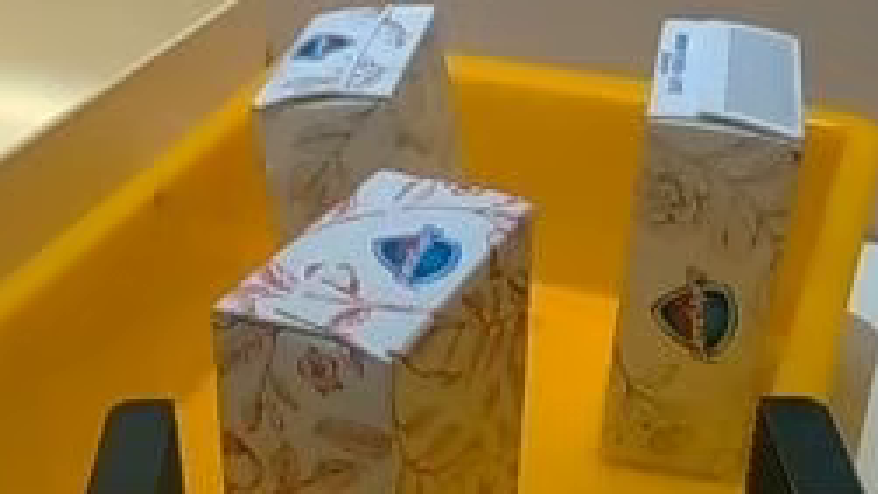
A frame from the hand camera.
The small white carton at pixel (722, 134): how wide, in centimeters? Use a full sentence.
The real-world width of the small white carton at pixel (722, 134) is close to 3.3 cm.
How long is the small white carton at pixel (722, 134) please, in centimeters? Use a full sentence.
The true length of the small white carton at pixel (722, 134), not its pixel size, is 11.2 cm.
